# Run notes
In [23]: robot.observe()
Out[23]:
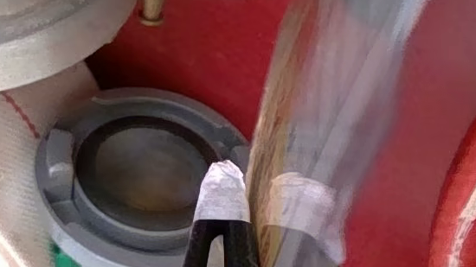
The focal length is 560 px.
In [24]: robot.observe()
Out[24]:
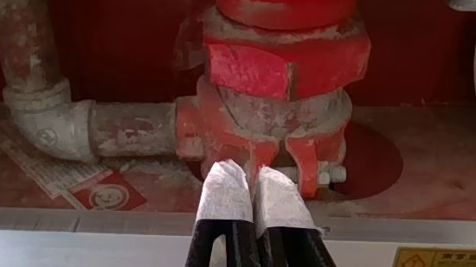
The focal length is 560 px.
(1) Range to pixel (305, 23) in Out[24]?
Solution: 28.5 cm
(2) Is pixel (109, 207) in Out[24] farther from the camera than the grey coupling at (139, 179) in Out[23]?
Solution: yep
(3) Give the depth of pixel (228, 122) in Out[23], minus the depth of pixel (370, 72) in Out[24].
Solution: -13.9 cm
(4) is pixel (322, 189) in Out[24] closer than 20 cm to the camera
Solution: nope
